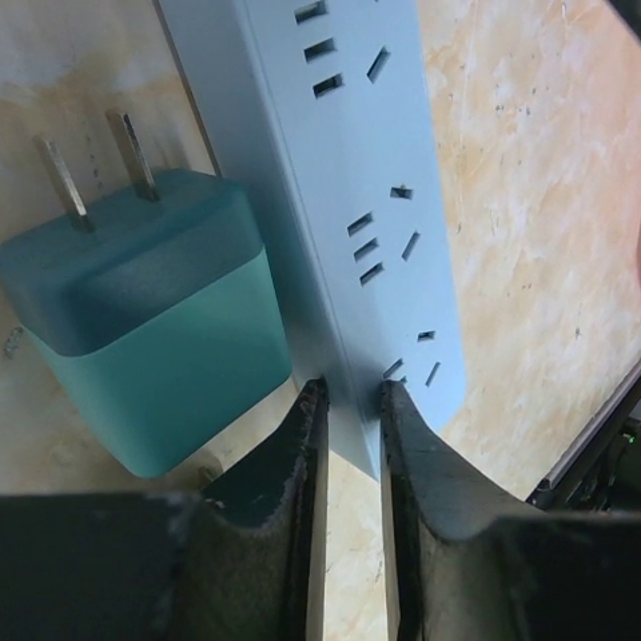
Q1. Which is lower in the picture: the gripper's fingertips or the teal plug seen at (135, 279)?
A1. the gripper's fingertips

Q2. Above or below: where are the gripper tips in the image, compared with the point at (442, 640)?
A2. above

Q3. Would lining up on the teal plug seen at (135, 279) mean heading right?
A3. nope

